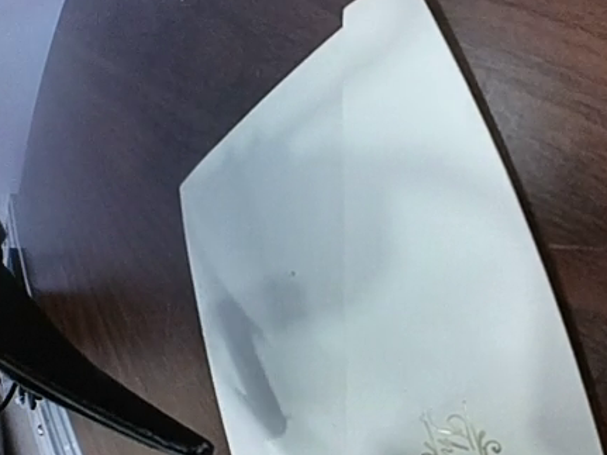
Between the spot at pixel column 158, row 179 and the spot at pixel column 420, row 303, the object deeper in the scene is the spot at pixel column 158, row 179.
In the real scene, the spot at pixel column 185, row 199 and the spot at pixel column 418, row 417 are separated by 115 mm, point to point.
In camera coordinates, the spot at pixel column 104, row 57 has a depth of 276 mm.
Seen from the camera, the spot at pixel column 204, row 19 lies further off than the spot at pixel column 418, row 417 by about 86 mm.
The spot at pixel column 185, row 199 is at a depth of 170 mm.
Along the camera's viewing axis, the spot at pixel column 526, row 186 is 79 mm out.
